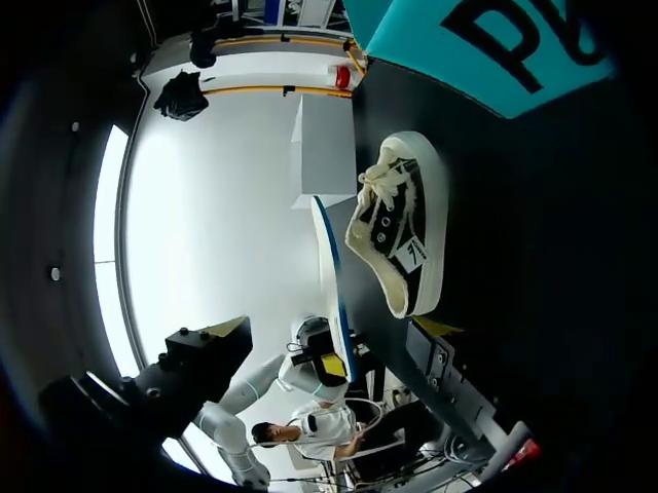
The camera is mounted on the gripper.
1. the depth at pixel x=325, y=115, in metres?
0.497
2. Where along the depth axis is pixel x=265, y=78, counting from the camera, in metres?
1.660
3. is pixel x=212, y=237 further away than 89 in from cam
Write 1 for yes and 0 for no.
0
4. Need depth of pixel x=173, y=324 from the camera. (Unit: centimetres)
138.0
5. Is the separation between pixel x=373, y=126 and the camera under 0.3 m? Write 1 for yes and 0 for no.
0
